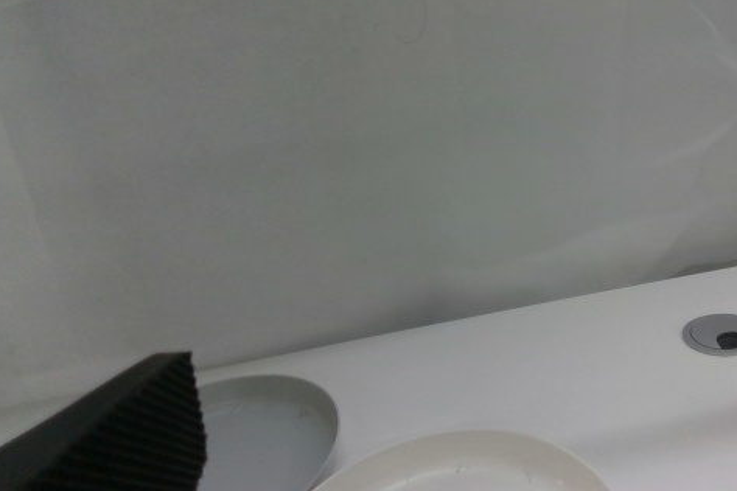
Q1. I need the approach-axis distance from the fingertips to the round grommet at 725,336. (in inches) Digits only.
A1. 14.1

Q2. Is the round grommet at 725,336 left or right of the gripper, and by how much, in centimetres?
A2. right 18.4

